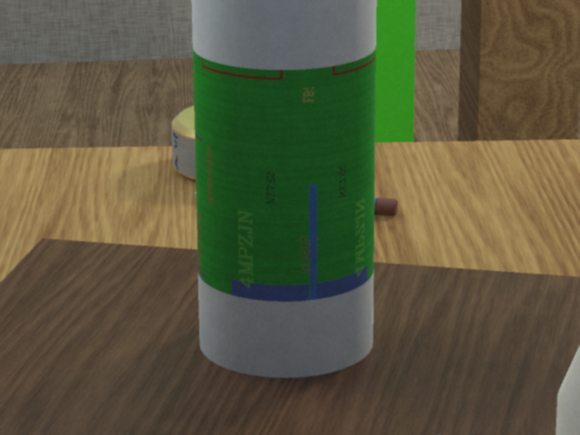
### which is nearer, point <362, 278> or point <499, 25>
Answer in a sentence.
Point <362, 278> is the nearer one.

### Measure how far point <362, 278> and point <350, 249> are from each other. Tell me briefly.
Somewhere around 2.1 cm.

### Straight-line distance, point <499, 25> to point <213, 43>? Tell me briefly.
Around 156.6 cm.

### Find the distance between point <331, 187> and point <131, 12>. Tell me briefly.
~304.1 cm

### For this image, is point <516, 9> less than 200 cm away from the camera? Return a boolean.
False

### Depth to point <331, 187>, please. Tell me briefly.
Roughly 92.0 cm.

